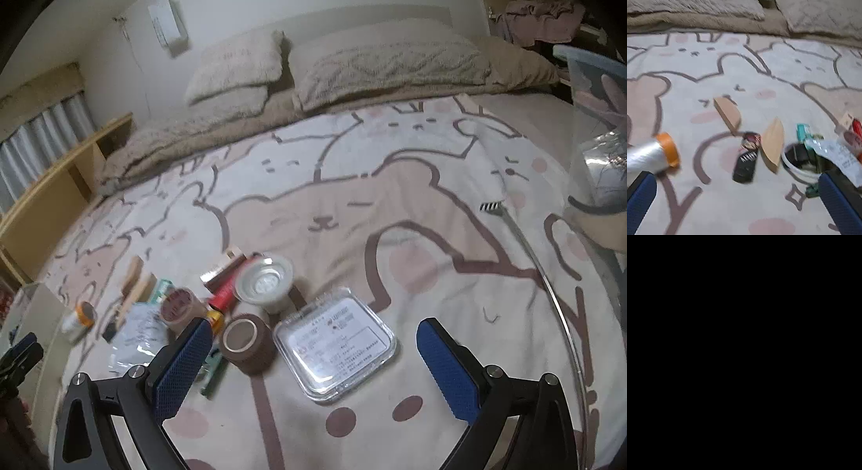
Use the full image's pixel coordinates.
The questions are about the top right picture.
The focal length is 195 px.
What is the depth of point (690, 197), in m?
0.202
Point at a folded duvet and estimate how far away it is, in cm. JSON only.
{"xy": [674, 8], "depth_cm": 65.2}
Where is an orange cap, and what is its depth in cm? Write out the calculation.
Location: (667, 150)
Edge pixels: (661, 133), (677, 166)
Apparent size = √((677 − 661)² + (166 − 133)²) = 37 px
Actual size ≈ 4.4 cm
Distance from the camera = focal length × actual size / apparent size = 195 × 4.4 / 37 = 23.2 cm
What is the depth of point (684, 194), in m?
0.204
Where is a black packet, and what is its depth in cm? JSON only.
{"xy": [746, 160], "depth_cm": 23.9}
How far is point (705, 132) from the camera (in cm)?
28.9
